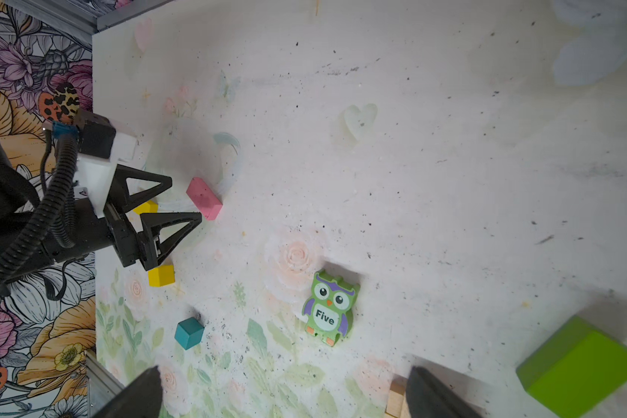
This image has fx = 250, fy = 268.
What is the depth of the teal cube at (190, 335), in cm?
39.3
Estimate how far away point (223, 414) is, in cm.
40.7
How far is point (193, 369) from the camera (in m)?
0.437
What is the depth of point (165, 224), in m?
0.286
